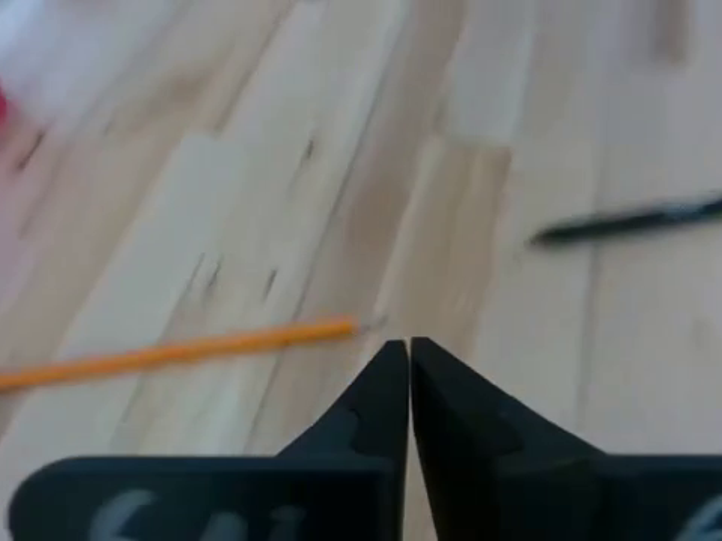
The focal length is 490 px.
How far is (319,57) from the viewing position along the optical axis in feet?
0.959

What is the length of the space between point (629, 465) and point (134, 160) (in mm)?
277

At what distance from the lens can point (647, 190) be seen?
0.235 m

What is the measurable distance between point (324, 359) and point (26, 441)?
124 millimetres

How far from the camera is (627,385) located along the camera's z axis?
0.627 ft

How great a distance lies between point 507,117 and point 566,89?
0.133 ft

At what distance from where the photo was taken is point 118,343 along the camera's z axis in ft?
0.692

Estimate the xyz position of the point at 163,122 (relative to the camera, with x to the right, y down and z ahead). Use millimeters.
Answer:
(-111, -83, 274)

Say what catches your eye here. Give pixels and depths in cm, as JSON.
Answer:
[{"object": "orange pencil", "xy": [160, 358], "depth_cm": 20.6}]

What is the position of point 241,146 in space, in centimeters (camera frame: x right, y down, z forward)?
(-6.4, -6.7, 26.2)

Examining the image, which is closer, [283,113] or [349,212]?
[349,212]

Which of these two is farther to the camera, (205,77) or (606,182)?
(205,77)

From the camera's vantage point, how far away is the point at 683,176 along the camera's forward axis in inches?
9.36

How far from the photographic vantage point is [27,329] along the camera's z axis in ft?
0.709

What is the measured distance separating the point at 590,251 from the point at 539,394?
0.238ft

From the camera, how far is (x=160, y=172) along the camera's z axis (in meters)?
0.257

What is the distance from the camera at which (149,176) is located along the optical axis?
25.5cm

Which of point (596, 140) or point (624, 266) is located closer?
point (624, 266)
